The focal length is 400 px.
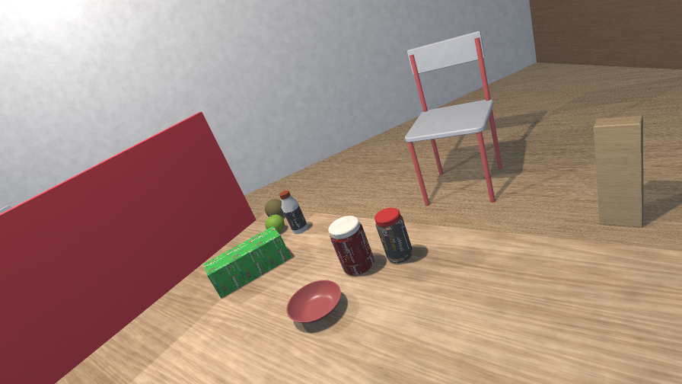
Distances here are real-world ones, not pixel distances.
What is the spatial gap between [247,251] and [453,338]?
569mm

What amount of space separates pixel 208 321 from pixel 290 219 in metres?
0.355

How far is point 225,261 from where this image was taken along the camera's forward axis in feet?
3.393

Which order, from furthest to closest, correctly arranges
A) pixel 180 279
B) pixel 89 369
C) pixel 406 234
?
pixel 180 279
pixel 89 369
pixel 406 234

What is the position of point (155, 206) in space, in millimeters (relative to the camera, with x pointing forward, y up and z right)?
(1269, -45, -586)

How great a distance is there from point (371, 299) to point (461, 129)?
4.849 ft

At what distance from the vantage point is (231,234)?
1484 millimetres

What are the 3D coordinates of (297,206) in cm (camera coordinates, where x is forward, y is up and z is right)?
(117.4, -4.1, -12.6)

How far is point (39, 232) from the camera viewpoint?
1.046 metres

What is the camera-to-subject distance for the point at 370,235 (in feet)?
3.486

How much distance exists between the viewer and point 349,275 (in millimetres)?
942

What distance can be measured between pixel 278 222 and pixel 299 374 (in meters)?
0.550

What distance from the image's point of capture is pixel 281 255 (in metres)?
1.078

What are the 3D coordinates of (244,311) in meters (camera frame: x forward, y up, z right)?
(0.957, -0.284, -0.230)

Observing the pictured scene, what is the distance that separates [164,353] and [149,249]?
436 mm

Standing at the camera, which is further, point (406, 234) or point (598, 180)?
point (598, 180)

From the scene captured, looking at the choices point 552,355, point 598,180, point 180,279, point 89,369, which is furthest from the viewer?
point 598,180

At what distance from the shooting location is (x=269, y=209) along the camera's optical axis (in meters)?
1.297

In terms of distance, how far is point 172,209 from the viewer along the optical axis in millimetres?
1311

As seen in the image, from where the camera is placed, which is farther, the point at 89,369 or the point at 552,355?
the point at 89,369

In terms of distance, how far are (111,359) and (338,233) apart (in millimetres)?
635

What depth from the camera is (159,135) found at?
126.9cm

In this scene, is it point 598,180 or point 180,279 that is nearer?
point 180,279
